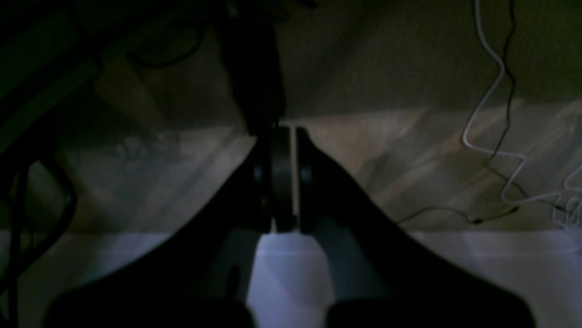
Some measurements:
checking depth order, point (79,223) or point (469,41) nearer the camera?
point (469,41)
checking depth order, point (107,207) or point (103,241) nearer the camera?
point (107,207)
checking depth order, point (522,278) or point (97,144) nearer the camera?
point (97,144)
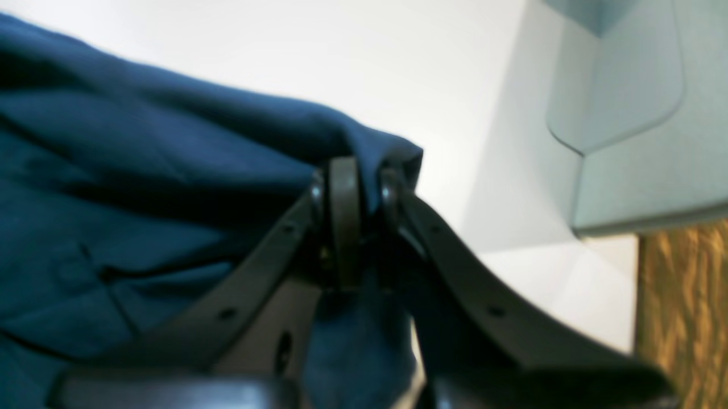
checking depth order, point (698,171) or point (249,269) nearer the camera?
point (249,269)
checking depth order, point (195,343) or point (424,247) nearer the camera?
point (195,343)
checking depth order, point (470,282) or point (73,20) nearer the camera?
point (470,282)
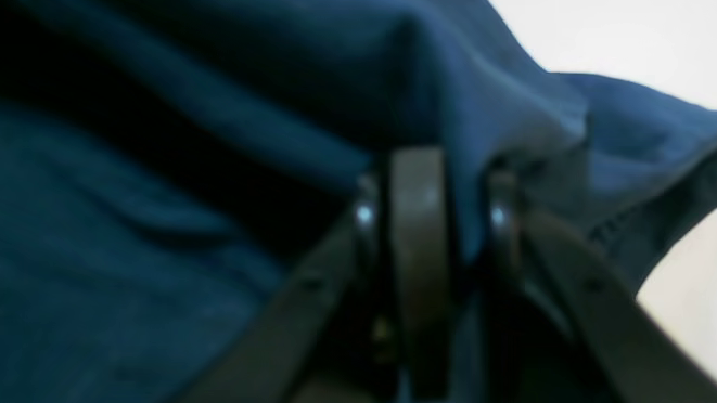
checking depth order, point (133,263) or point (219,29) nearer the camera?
point (219,29)
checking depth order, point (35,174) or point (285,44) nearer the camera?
point (285,44)
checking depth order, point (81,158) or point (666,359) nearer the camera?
point (666,359)
